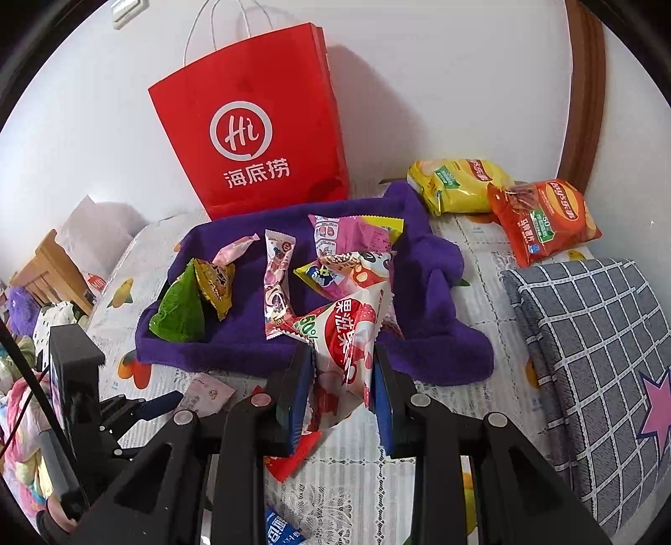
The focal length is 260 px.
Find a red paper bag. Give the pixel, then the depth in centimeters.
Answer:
(260,126), 25.8 centimeters

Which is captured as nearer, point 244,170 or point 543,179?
point 244,170

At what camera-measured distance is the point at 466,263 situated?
28.0cm

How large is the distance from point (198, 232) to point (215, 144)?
0.456 ft

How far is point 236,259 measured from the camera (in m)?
0.329

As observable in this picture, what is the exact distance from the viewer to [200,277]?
0.801 ft

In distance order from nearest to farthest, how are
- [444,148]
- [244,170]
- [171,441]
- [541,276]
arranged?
[171,441], [541,276], [244,170], [444,148]

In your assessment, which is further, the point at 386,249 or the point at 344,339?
the point at 386,249

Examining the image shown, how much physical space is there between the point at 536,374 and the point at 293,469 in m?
0.230

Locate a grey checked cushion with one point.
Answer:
(596, 336)

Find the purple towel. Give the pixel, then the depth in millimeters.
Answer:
[424,277], 247 millimeters

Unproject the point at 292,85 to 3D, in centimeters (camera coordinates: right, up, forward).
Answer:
(-5.3, 22.3, 22.1)

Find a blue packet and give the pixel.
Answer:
(285, 526)

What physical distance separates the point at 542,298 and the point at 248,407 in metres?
0.260

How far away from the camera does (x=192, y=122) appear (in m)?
0.242

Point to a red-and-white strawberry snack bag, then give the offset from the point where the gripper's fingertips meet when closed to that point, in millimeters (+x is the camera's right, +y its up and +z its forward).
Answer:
(348, 340), offset (2, 13, -21)

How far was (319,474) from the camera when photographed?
6.50 inches

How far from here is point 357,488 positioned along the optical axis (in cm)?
15.4

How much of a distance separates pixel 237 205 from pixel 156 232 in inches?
10.61

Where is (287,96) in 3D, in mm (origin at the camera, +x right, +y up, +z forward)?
(-61, 215, 231)

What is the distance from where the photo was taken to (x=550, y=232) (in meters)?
0.241

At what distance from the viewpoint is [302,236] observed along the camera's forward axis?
33.8 centimetres
